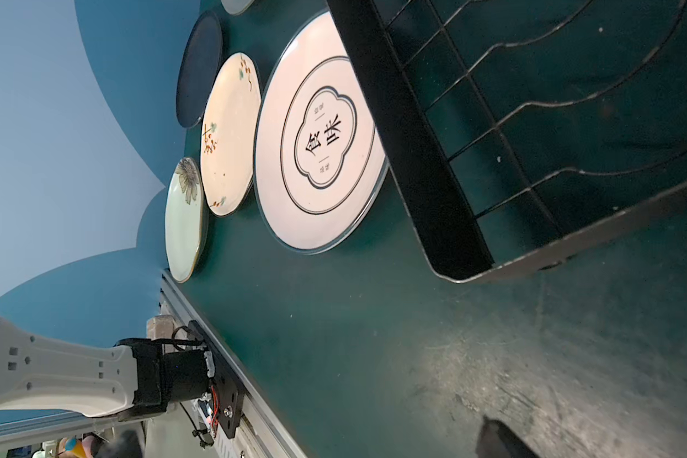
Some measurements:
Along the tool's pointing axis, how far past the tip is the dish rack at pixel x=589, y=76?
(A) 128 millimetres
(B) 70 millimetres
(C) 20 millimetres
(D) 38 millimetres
(A)
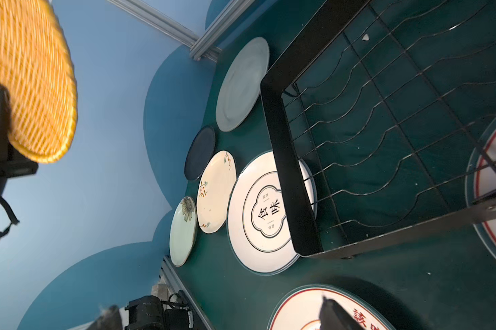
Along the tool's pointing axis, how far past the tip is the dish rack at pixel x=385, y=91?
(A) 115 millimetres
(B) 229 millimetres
(B)
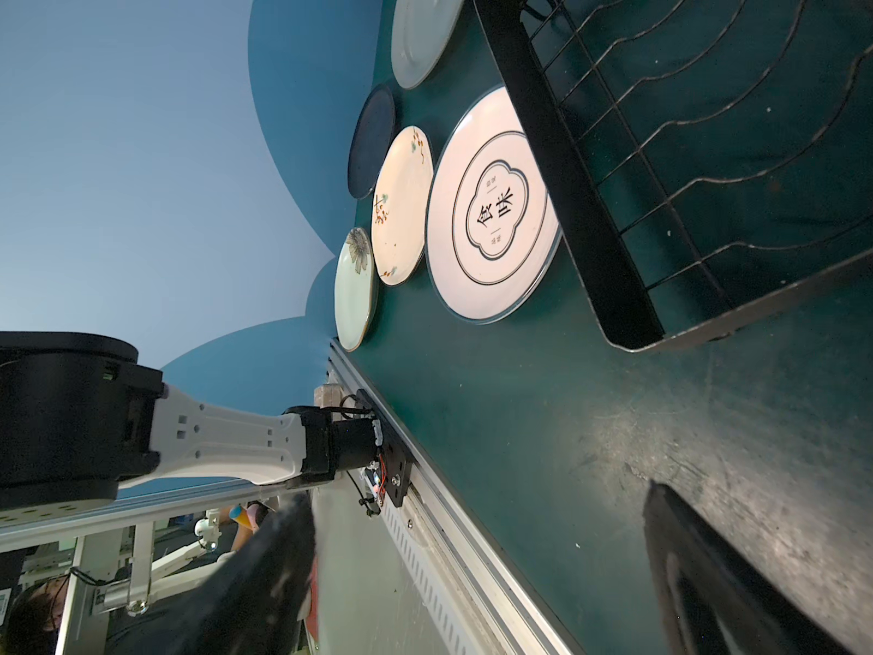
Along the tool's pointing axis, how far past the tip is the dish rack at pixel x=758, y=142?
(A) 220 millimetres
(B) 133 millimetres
(B)
